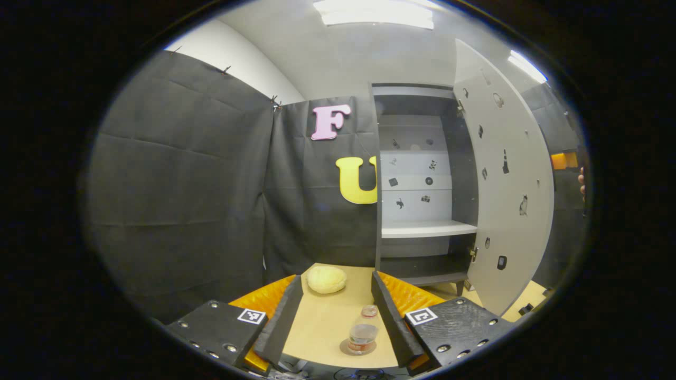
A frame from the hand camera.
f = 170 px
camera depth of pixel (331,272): 0.699 m
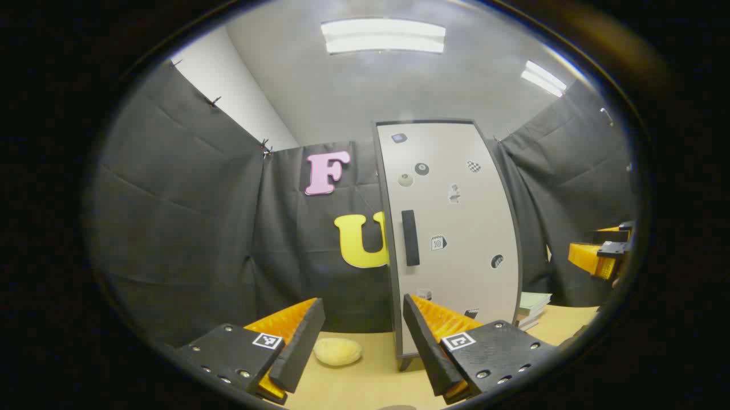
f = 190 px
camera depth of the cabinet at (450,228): 0.488 m
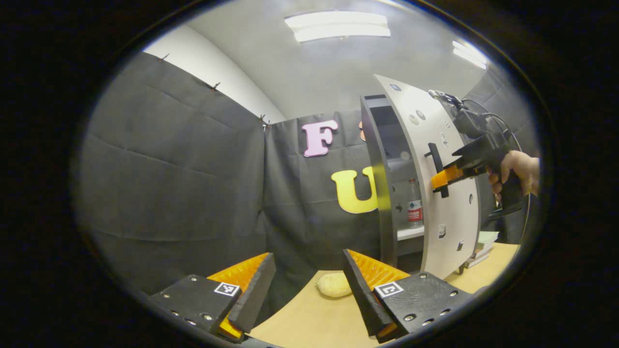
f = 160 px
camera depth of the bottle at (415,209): 0.533 m
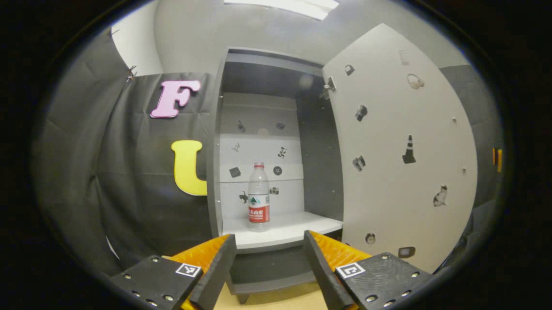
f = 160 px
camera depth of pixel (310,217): 0.581 m
